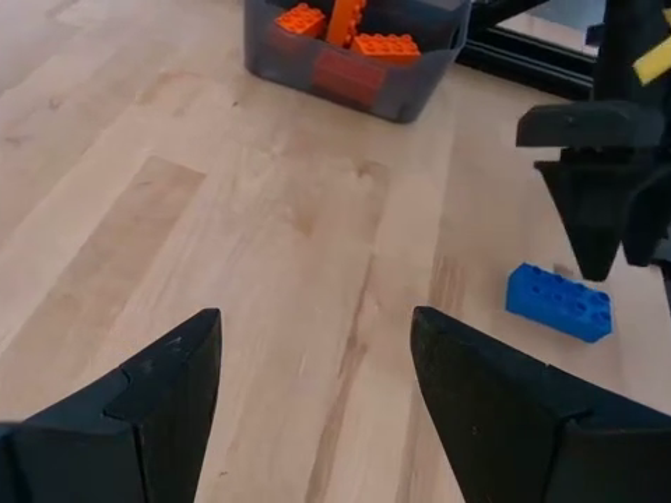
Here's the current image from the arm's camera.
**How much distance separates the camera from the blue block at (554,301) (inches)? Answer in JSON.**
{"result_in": 12}

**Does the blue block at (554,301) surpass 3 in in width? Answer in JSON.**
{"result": false}

